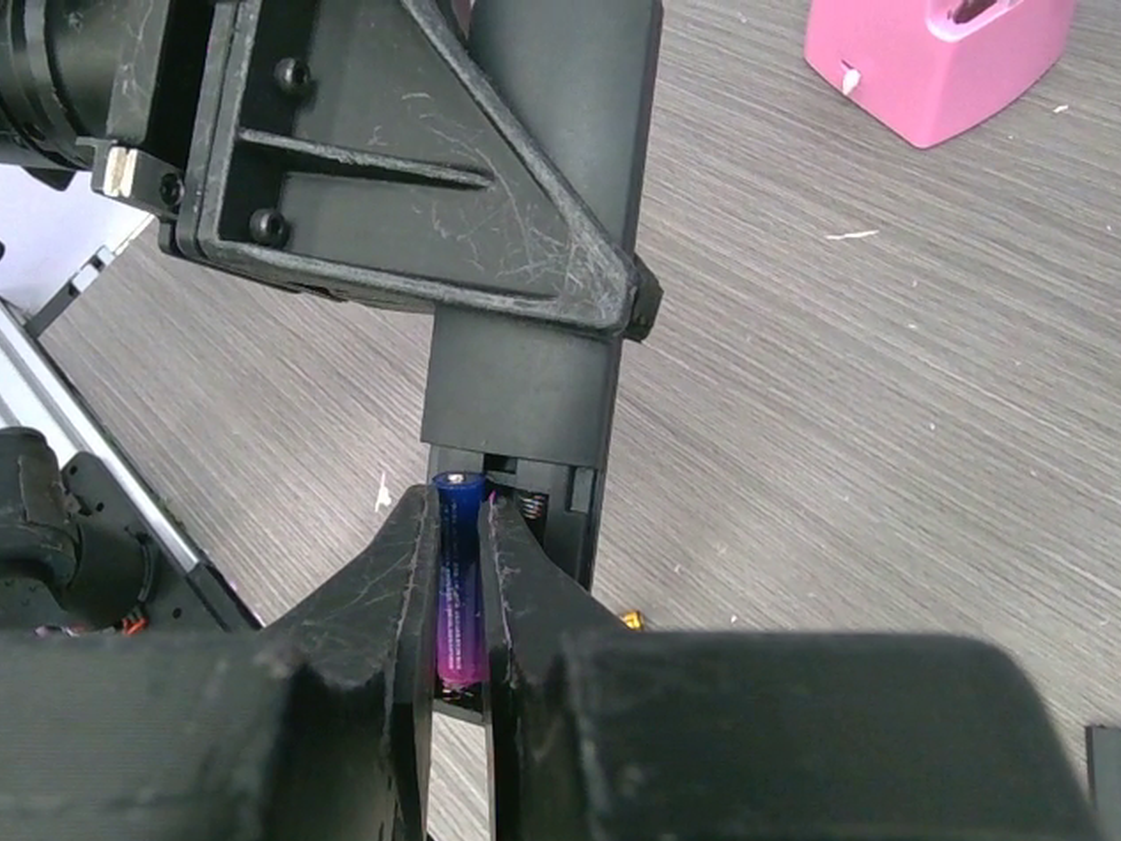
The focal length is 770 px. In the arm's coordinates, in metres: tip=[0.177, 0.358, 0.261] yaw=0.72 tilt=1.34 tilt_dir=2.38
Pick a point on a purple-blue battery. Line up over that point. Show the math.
Purple-blue battery: pixel (463, 486)
Spot straight below the gripper: (459, 514)
Offset right in the image ~ 0.004 m
Offset up in the image ~ 0.003 m
Image right, in the arm's axes = (cos(yaw), sin(yaw)) = (cos(0.72), sin(0.72)) = (0.752, 0.659)
Image up, in the arm's axes = (-sin(yaw), cos(yaw)) = (-0.659, 0.752)
Move = offset right * image right + offset up * image up = 0.004 * (0.752, 0.659) + 0.003 * (-0.659, 0.752) = (0.001, 0.005) m
Goal = tip + move = (0.177, 0.358) + (0.001, 0.005) = (0.178, 0.363) m
Distance to move = sqrt(0.001**2 + 0.005**2) = 0.005 m
Lined up already (within 0.02 m)? 0.005 < 0.02, so yes
